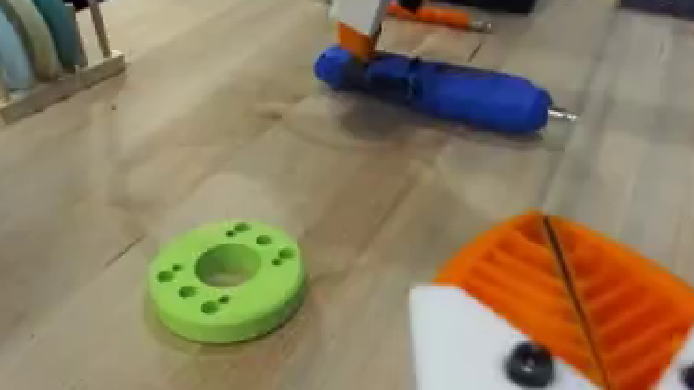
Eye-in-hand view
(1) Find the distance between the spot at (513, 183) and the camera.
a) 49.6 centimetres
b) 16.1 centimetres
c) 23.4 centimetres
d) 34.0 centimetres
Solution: a
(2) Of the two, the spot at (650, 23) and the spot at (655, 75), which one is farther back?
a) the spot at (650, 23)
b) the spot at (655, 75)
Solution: a
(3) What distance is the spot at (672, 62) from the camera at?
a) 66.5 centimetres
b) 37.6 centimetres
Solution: a
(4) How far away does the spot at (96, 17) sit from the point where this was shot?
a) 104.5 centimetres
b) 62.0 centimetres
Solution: b
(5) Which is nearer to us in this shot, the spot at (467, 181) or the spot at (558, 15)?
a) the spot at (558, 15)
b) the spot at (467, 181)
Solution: b
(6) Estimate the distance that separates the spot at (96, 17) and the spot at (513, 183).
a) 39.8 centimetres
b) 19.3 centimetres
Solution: a
